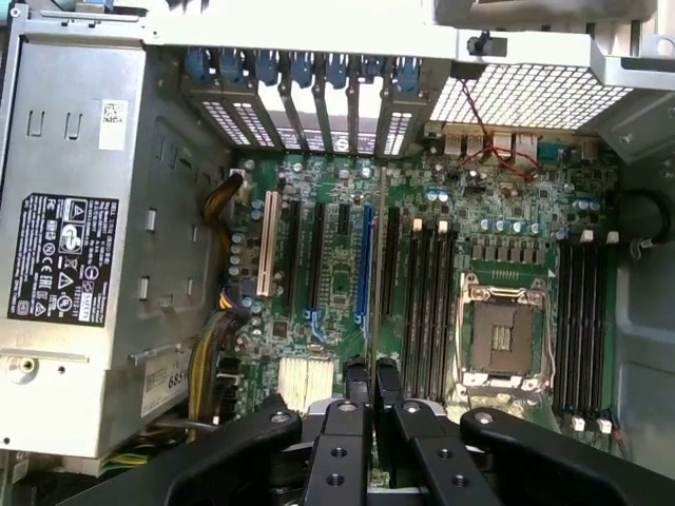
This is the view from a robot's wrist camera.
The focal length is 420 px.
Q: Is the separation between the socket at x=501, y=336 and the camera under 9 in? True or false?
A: False.
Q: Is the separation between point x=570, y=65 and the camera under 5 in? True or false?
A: False.
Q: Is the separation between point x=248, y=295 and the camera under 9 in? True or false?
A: False.
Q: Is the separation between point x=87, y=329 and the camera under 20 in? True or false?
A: True.
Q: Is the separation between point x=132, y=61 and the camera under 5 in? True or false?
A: False.
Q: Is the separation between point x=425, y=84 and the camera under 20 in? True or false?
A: True.
